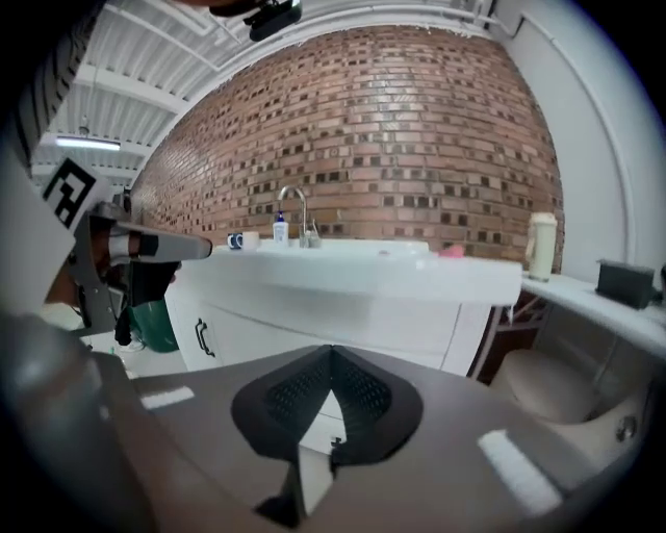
(1) Need depth of the spot at (216, 288) from the camera.
Solution: Roughly 31.3 cm.
(2) Need depth of the spot at (390, 206) from the camera.
Solution: Roughly 61.5 cm.
(3) Need depth of the spot at (297, 227) from the camera.
Solution: Roughly 75.1 cm.
(4) Need depth of the spot at (191, 220) from the camera.
Solution: Roughly 102.0 cm.
(5) Need depth of the spot at (377, 228) from the camera.
Solution: Roughly 64.6 cm.
(6) Need depth of the spot at (203, 341) from the camera.
Solution: Roughly 37.5 cm.
(7) The spot at (436, 161) — depth?
Solution: 52.3 cm, roughly.
